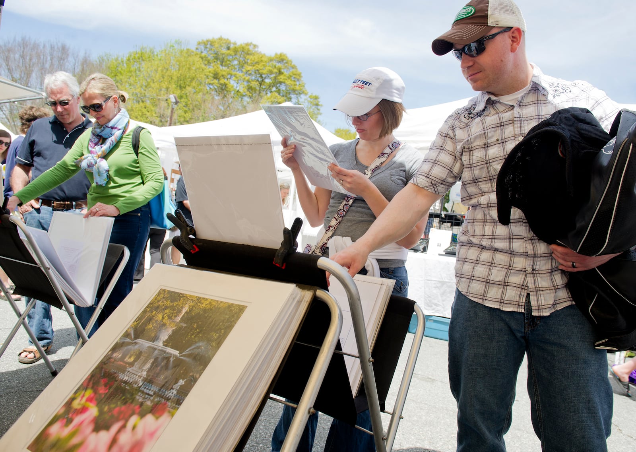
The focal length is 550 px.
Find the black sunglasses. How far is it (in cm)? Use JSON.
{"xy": [476, 45], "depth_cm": 145.3}
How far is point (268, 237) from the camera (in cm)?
122.9
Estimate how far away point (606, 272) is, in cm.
134.7
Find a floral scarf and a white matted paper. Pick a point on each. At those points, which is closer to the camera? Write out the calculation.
Floral scarf: pixel (103, 147), depth ≈ 255.3 cm
White matted paper: pixel (371, 317), depth ≈ 150.2 cm
Depths: 150.2 < 255.3
Closer: white matted paper
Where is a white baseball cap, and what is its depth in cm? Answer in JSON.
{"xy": [371, 91], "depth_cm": 188.9}
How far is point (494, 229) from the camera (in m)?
1.498
